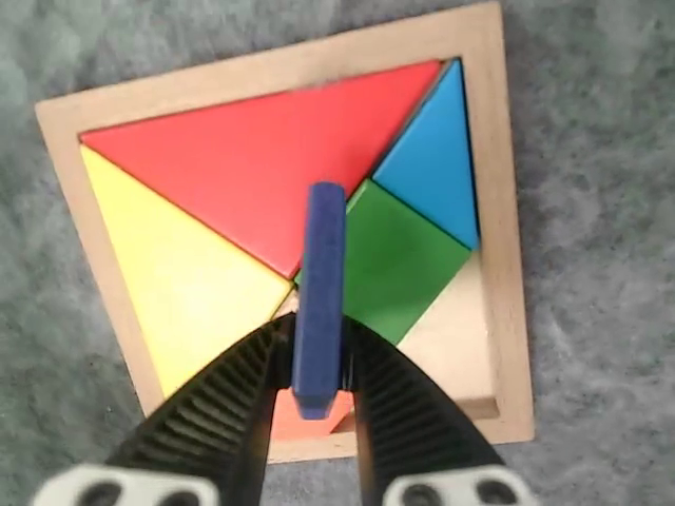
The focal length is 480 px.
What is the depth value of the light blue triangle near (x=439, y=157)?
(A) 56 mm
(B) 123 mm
(B) 123 mm
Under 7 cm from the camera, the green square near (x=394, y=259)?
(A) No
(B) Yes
(A) No
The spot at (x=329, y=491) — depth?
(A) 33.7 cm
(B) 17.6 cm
(B) 17.6 cm
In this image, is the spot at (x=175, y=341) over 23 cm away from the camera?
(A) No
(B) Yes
(A) No
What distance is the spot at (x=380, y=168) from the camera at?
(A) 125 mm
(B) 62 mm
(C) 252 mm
(A) 125 mm
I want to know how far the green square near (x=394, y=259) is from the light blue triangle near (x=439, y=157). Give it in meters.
0.030 m.
